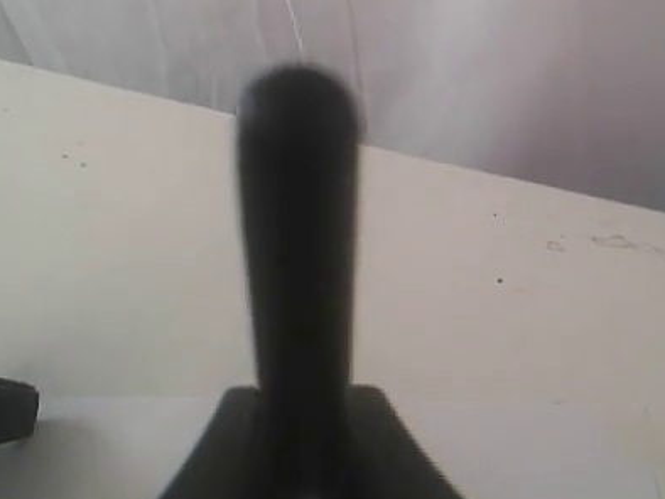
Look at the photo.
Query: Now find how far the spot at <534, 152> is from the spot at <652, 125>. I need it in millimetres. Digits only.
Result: 79
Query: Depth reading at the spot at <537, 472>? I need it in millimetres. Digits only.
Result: 335
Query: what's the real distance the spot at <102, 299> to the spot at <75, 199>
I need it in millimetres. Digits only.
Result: 106
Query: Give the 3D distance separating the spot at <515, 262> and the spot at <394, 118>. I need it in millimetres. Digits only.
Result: 202
